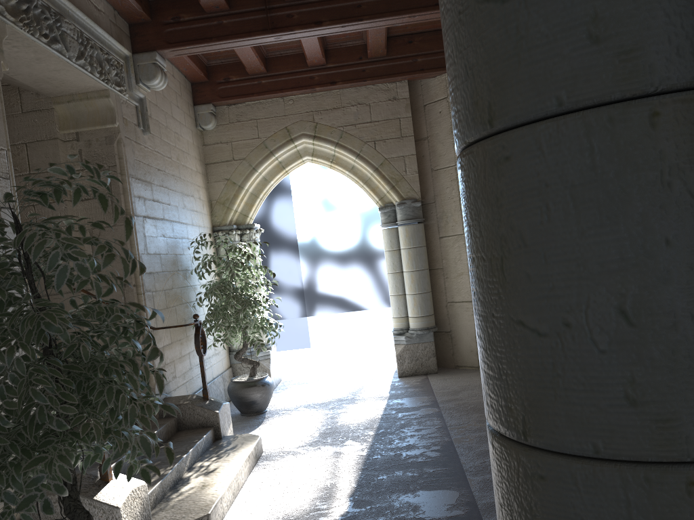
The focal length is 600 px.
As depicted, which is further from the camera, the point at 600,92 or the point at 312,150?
the point at 312,150

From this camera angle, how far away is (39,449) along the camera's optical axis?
1650 mm

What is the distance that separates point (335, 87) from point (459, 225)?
1.83m

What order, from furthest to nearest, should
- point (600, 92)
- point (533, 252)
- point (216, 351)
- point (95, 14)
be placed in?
point (216, 351), point (95, 14), point (533, 252), point (600, 92)

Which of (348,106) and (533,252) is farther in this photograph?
(348,106)

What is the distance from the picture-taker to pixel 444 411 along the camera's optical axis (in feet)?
15.0

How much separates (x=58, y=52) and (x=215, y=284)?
2.38m

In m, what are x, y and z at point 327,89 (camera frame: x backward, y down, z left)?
(-5.92, -1.96, 0.20)

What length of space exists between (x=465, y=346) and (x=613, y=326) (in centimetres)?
579

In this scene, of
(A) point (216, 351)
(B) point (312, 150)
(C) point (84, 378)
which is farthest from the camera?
(B) point (312, 150)

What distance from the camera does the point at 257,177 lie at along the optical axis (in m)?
6.14

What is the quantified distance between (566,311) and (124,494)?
2.64 m

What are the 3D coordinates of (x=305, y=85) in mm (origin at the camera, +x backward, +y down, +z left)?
(-5865, -1978, 401)

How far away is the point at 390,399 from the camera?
16.9 feet

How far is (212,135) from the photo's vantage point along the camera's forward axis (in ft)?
19.9

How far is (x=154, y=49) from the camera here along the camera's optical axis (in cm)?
443

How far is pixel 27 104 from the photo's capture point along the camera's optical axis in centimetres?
399

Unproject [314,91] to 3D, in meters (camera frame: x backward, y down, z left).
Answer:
(-5.92, -1.94, 0.32)

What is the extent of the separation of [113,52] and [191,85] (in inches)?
75.2

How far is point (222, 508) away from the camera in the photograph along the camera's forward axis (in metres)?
3.04

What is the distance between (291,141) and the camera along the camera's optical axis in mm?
6025

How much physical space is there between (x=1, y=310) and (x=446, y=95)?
16.4 feet

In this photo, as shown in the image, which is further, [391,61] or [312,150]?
[312,150]
